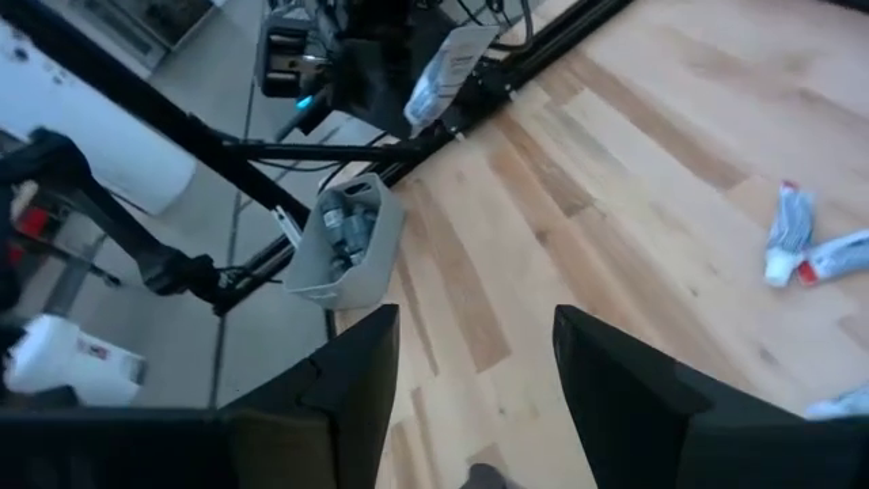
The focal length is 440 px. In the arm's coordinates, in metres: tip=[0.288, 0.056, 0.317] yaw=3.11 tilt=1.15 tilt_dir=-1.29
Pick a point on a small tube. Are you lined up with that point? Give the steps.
Small tube: pixel (789, 239)
Spot straight below the gripper: below the picture
Offset right in the picture ≈ 0.135 m
Offset up in the picture ≈ 0.184 m
Picture right, in the arm's axes = (cos(yaw), sin(yaw)) = (cos(3.11), sin(3.11)) = (-1.000, 0.032)
Picture up, in the arm's axes = (-sin(yaw), cos(yaw)) = (-0.032, -1.000)
Move = offset right × picture right + offset up × picture up = 0.135 × (-1.000, 0.032) + 0.184 × (-0.032, -1.000) = (-0.141, -0.180) m
New position = tip + move = (0.288, 0.056) + (-0.141, -0.180) = (0.147, -0.124) m
Length of the move = √((-0.141)² + (-0.180)²) = 0.229 m
Lined up (within 0.02 m)? 0.229 ≥ 0.02, so no
